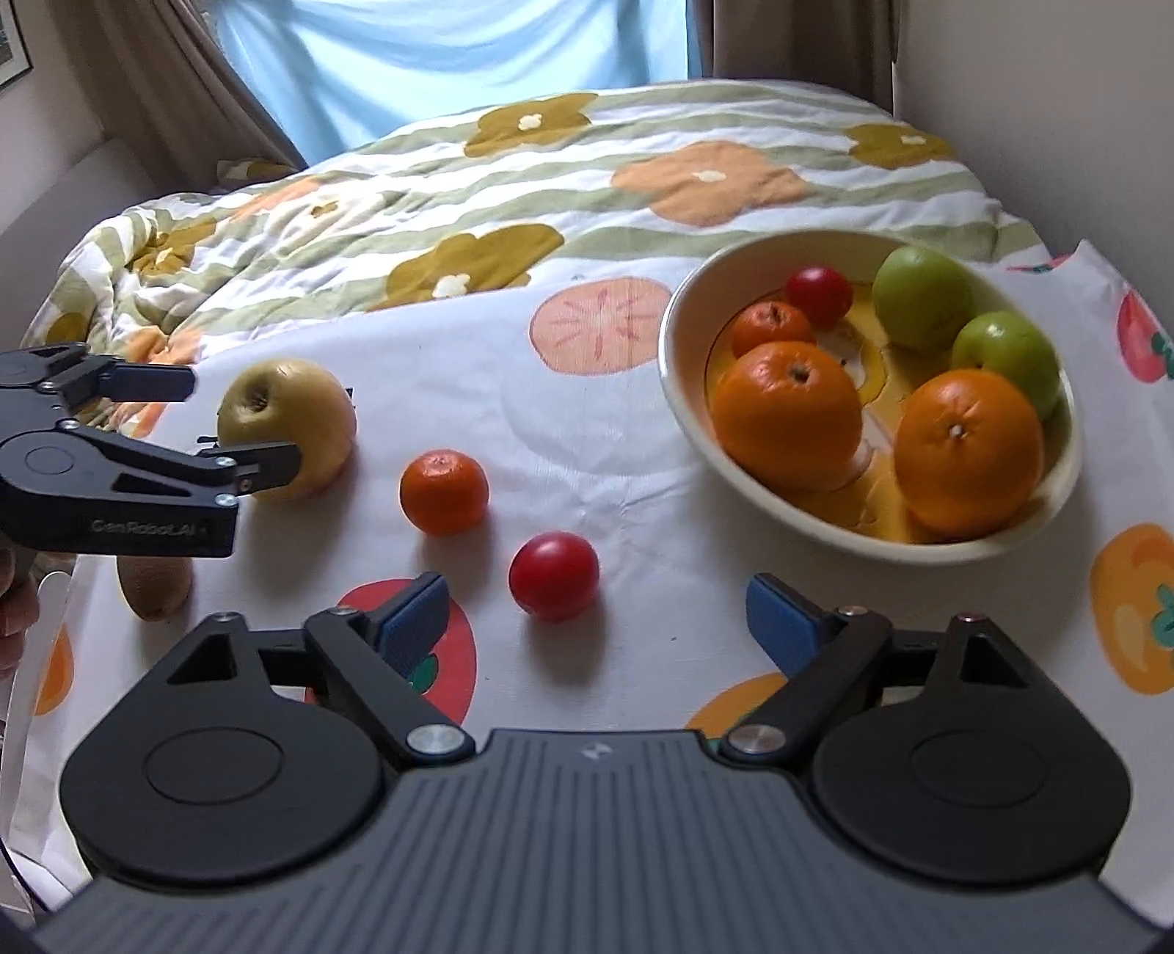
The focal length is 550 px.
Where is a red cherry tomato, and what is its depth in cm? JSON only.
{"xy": [556, 568], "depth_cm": 18.6}
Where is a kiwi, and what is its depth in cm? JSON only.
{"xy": [156, 584], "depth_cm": 20.4}
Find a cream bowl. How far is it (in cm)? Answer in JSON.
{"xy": [752, 269], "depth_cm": 26.9}
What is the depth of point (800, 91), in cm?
95.3
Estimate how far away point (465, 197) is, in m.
0.831
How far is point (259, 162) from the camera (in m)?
1.254
